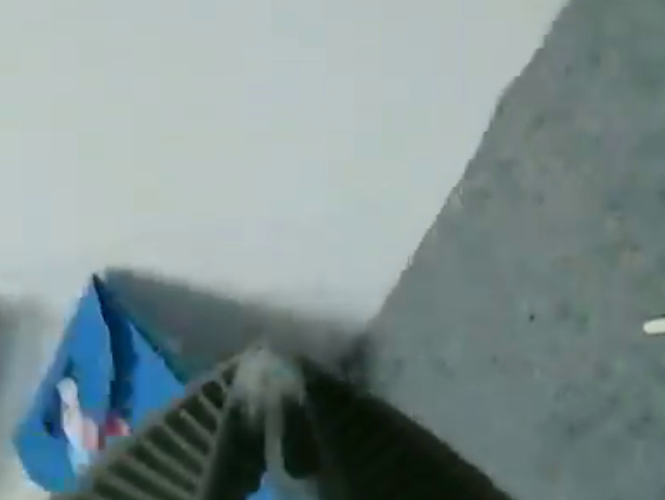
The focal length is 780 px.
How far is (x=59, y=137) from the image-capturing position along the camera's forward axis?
43.5 centimetres

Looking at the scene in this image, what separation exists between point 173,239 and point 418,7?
7.94 inches

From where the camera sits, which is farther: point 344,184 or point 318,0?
point 344,184

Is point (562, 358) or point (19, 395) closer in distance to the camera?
point (562, 358)

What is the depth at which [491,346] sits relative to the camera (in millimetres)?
430

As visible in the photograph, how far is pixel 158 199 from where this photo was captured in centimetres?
46.6

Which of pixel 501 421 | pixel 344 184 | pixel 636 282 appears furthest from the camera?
pixel 344 184

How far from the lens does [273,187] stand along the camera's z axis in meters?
0.471

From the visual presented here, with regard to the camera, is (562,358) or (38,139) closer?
(562,358)

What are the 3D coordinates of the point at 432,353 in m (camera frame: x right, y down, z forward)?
(0.063, 0.065, 0.489)

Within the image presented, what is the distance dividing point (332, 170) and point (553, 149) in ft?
0.420

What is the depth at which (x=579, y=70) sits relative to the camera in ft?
1.374

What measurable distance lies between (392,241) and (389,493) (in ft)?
1.341

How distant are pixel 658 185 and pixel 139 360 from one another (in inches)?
11.98

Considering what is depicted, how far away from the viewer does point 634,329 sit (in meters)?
0.334

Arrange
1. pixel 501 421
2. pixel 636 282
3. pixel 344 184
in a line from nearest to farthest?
pixel 636 282, pixel 501 421, pixel 344 184

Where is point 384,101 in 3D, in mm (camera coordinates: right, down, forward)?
(30, -85, 445)

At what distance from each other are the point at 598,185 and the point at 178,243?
250 millimetres

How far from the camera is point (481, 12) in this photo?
0.420 m

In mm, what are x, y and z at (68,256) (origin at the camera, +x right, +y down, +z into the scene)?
(-164, 4, 482)

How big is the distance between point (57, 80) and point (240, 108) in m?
0.098

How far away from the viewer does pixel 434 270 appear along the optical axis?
51.4 cm

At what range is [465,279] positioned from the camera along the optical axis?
47.5cm
